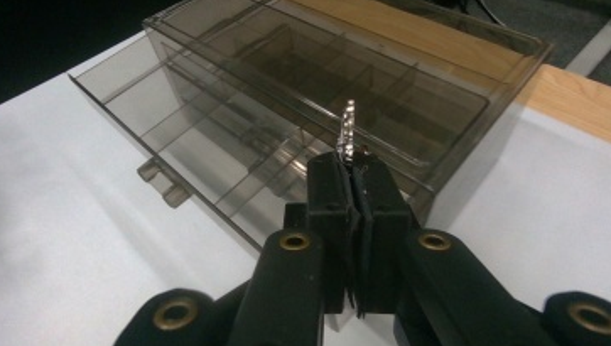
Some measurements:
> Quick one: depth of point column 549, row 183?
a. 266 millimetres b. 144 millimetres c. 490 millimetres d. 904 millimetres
a. 266 millimetres
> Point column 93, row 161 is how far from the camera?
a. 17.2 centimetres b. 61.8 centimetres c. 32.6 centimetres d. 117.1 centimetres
c. 32.6 centimetres
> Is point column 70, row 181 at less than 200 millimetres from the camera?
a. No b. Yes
a. No
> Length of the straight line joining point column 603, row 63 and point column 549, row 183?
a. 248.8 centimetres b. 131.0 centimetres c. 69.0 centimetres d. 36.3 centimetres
b. 131.0 centimetres
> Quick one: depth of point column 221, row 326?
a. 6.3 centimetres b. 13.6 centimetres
a. 6.3 centimetres
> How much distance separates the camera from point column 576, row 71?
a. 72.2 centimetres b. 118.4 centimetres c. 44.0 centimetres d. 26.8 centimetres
b. 118.4 centimetres
